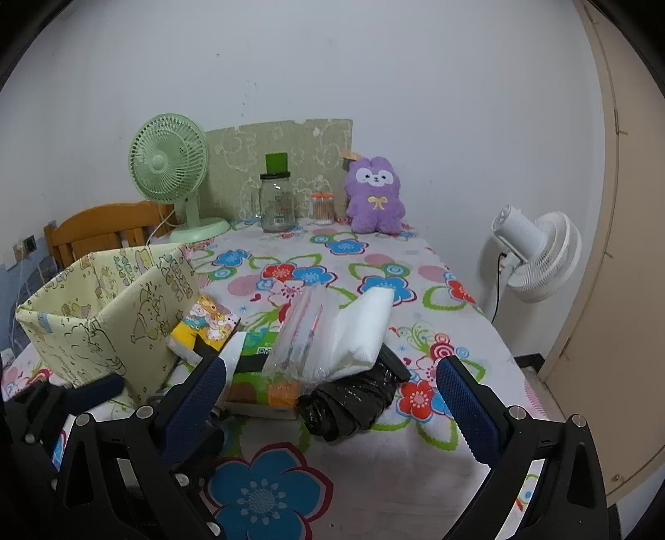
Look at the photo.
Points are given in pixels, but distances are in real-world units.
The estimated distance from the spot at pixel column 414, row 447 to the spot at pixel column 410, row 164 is 67.5 cm.
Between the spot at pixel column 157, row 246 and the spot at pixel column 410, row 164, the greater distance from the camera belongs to the spot at pixel column 410, row 164.
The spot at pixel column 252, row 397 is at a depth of 16.1 cm.
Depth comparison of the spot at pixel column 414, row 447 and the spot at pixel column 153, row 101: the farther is the spot at pixel column 153, row 101.
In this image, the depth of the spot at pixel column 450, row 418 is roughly 16.7 cm.
